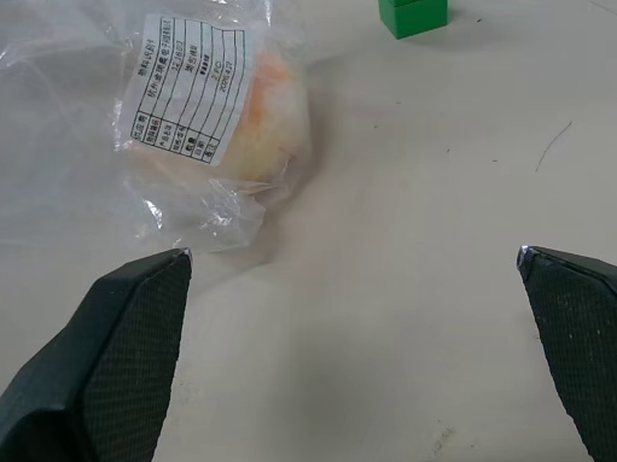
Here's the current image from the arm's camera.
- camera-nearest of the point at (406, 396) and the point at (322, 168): The point at (406, 396)
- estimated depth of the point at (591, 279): 7.8 centimeters
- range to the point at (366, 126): 22.0 centimeters
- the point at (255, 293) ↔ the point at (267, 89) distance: 7.7 centimeters
